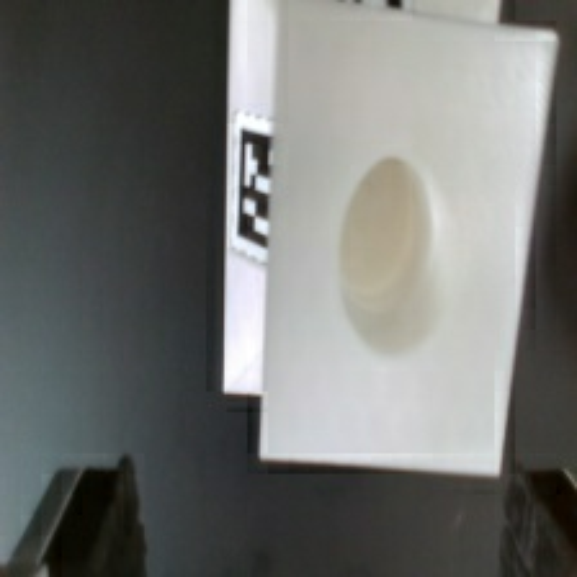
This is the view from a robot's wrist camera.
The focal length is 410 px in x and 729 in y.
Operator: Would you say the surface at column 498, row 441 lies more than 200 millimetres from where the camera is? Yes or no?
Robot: No.
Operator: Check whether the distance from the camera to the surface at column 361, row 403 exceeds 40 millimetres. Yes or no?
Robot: Yes.
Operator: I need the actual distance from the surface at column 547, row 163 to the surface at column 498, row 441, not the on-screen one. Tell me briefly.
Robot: 87 millimetres or so.
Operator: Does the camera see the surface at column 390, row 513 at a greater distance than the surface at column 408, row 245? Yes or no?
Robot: Yes.
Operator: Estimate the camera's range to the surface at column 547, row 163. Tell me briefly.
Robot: About 151 millimetres from the camera.
